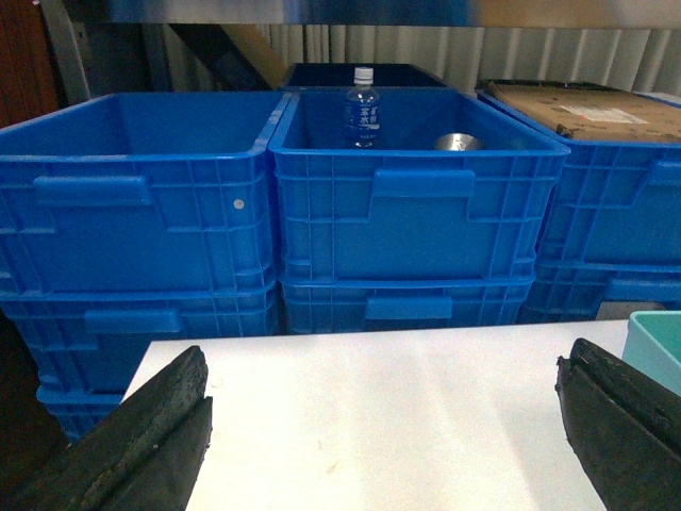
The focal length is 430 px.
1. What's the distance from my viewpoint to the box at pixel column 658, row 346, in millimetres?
334
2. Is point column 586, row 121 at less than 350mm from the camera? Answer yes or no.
no
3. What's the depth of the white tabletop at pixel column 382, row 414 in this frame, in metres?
0.410
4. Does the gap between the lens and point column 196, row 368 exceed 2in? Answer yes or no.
yes
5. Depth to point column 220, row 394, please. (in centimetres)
42.7
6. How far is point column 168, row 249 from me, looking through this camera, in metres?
0.451
